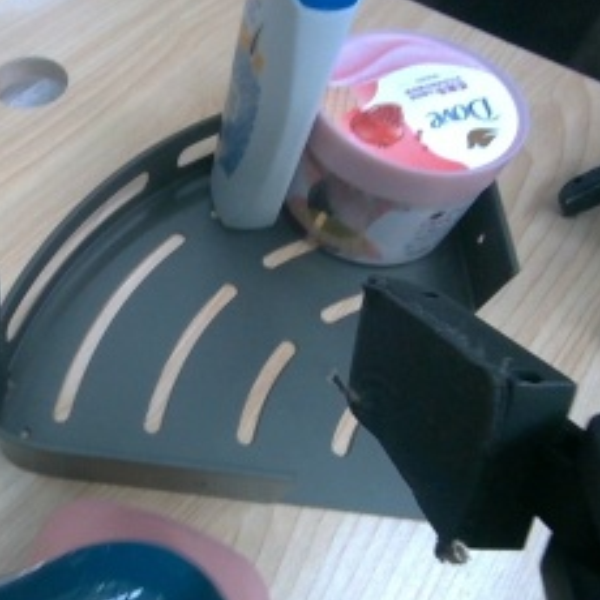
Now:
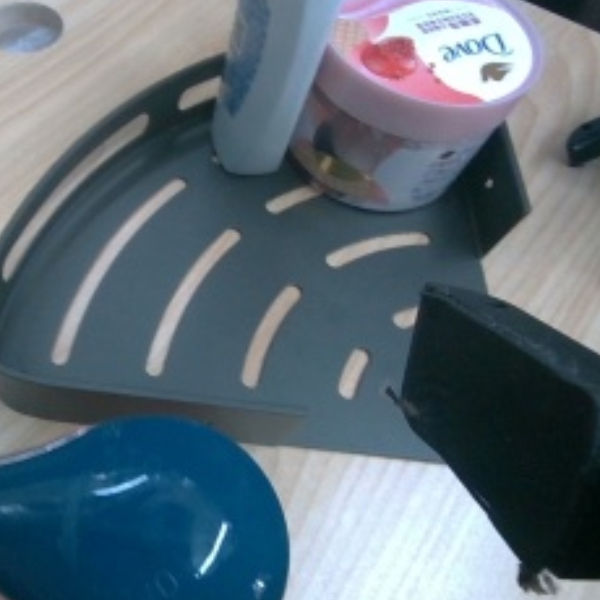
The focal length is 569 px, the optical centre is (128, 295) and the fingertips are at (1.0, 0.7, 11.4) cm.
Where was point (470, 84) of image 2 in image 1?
[457, 151]
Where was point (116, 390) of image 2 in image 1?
[110, 452]
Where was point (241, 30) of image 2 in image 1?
[234, 99]
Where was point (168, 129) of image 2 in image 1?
[169, 184]
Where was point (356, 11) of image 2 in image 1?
[346, 77]
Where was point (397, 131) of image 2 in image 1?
[387, 195]
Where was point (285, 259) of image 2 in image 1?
[281, 314]
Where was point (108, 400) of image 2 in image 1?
[103, 461]
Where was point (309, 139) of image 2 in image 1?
[303, 197]
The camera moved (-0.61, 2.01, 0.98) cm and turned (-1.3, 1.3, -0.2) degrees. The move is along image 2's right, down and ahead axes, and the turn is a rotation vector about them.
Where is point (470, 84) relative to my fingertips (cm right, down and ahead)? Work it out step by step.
Same point in image 1: (457, 151)
Lens distortion: small
Without the rotation = (457, 151) rotated by (1.3, -1.3, 0.2) degrees = (442, 140)
Parallax in y = 140 − 84 = 56 px
Pixels from centre = 140 − 295 = -155 px
Depth = (focal length × move down − pixels from centre × move ahead) / parallax = (569 × 2.01 − (-155) × 0.98) / 56 = (1143.69 − (-151.9)) / 56 = 1295.59 / 56 = 23.1 cm
Right of the camera ≈ 14.1 cm
Down from the camera ≈ -8.6 cm
From the fingertips = (right, down, depth) − fingertips = (14.1, -8.6, 23.1) − (1.0, 0.7, 11.4) = (13.1, -9.3, 11.7) cm
Between the fingers? no
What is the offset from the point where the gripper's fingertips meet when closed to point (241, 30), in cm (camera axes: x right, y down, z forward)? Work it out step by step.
Same point in image 1: (234, 99)
Lens distortion: small
Without the rotation = (234, 99) rotated by (1.3, -1.3, 0.2) degrees = (222, 86)
Parallax in y = 86 − 30 = 56 px
Pixels from centre = 86 − 295 = -209 px
Depth = (focal length × move down − pixels from centre × move ahead) / parallax = (569 × 2.01 − (-209) × 0.98) / 56 = (1143.69 − (-204.82)) / 56 = 1348.51 / 56 = 24.1 cm
Right of the camera ≈ 4.8 cm
Down from the camera ≈ -11.4 cm
From the fingertips = (right, down, depth) − fingertips = (4.8, -11.4, 24.1) − (1.0, 0.7, 11.4) = (3.8, -12.1, 12.7) cm
Between the fingers? no
